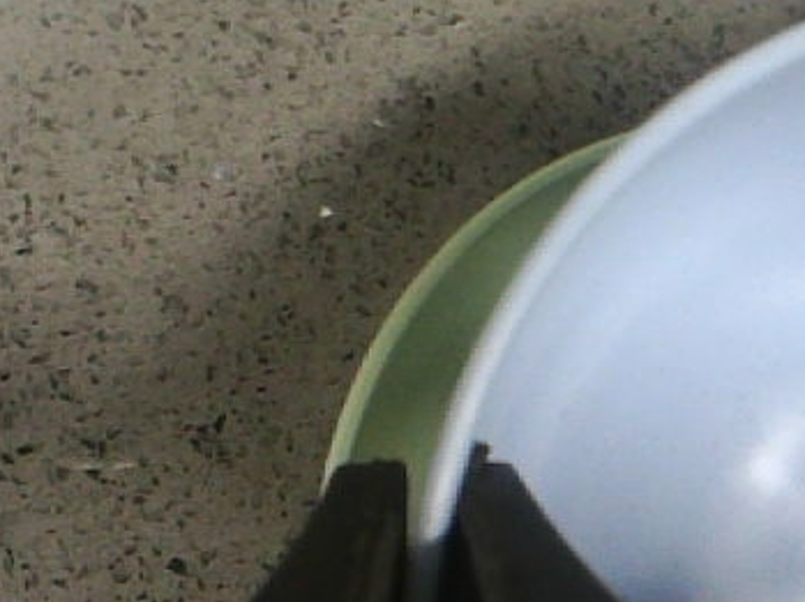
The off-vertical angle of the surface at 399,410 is 81°.
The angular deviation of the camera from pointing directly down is 12°.
